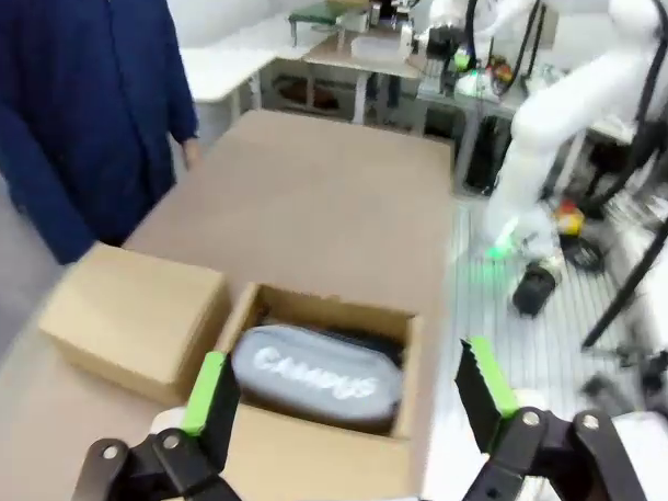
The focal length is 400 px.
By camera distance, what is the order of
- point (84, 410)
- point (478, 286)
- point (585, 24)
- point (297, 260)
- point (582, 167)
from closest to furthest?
point (84, 410), point (297, 260), point (478, 286), point (582, 167), point (585, 24)

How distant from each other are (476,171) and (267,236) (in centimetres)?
182.5

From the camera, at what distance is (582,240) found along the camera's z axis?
927mm

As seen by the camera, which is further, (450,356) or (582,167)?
(582,167)

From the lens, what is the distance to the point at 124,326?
461mm

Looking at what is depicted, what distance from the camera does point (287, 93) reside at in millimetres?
3053

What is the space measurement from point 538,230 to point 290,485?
814mm

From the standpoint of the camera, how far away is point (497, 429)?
94mm

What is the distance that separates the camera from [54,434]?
1.383ft

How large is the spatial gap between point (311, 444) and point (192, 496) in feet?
1.104

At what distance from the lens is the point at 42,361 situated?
497 mm

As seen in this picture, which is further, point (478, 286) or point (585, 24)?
point (585, 24)

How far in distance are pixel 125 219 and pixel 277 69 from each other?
2589 mm

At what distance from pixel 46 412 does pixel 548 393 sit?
861 mm

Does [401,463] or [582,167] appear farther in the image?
[582,167]

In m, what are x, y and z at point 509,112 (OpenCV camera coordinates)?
(0.795, -0.623, 1.603)

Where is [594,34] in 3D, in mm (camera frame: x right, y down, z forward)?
(2024, -1675, 2280)

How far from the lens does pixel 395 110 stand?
2595mm

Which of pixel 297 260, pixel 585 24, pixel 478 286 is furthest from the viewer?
pixel 585 24

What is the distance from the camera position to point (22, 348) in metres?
0.512

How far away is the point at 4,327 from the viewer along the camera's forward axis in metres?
1.305

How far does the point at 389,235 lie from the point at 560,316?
0.440m

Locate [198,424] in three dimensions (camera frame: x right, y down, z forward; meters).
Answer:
(-0.035, 0.045, 0.092)
